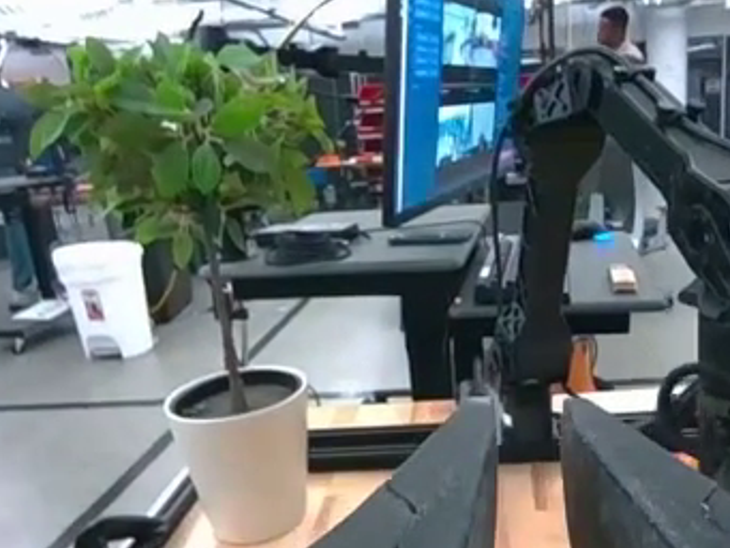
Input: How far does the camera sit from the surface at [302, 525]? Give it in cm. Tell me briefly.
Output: About 70cm.
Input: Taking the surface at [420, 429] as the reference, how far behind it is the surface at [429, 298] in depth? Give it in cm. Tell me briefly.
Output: It's 34cm farther away.
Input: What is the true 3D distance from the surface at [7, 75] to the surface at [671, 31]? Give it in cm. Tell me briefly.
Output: 461cm
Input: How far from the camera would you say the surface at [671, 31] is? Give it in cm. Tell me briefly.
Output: Its depth is about 471cm.
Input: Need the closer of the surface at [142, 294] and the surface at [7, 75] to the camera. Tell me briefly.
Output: Pretty sure it's the surface at [142, 294].
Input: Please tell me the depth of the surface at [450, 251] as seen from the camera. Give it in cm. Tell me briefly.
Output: That's 123cm.
